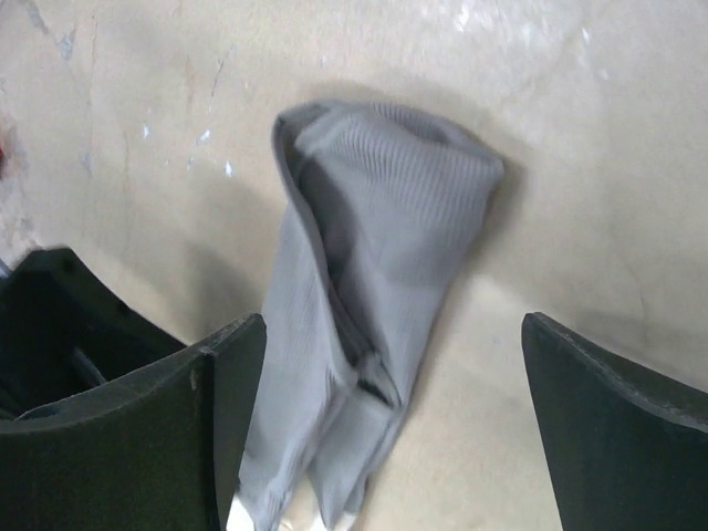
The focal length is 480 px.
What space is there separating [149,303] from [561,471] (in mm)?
298

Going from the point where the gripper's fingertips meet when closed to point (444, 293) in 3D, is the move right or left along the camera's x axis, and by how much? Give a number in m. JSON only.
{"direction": "right", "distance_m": 0.022}

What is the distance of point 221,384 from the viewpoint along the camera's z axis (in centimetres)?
11.5

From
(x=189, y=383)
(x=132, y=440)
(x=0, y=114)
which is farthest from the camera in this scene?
(x=0, y=114)

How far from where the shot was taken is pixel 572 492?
10.3 cm

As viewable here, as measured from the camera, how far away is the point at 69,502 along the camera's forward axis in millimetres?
65

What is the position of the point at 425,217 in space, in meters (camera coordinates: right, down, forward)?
(0.023, -0.016, 0.155)

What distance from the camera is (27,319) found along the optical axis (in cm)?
22.6

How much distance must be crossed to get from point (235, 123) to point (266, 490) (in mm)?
173

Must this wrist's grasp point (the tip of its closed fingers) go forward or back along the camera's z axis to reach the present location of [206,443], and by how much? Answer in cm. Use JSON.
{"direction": "back", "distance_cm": 4.3}

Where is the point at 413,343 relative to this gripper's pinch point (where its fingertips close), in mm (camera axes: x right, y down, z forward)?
(12, 14, 44)

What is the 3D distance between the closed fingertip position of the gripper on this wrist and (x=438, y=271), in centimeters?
3.1

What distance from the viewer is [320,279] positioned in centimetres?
18.8

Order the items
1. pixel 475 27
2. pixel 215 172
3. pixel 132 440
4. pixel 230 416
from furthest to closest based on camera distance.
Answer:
1. pixel 215 172
2. pixel 475 27
3. pixel 230 416
4. pixel 132 440

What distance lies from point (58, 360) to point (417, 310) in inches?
6.91

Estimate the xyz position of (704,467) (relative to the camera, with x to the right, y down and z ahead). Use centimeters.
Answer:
(4.5, 2.6, 5.7)

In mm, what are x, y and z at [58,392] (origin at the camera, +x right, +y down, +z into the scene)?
(-138, 59, 236)

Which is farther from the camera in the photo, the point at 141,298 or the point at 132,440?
the point at 141,298

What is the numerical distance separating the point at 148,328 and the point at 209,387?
0.556ft

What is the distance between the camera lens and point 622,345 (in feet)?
0.472

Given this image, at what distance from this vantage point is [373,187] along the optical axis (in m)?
0.167

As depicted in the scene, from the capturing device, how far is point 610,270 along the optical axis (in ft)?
0.460

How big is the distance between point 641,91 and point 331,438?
0.604 feet

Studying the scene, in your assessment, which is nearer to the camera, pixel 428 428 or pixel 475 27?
pixel 475 27

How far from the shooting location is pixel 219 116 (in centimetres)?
23.6

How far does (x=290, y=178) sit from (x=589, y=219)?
0.109 m

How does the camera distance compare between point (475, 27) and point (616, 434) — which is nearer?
point (616, 434)
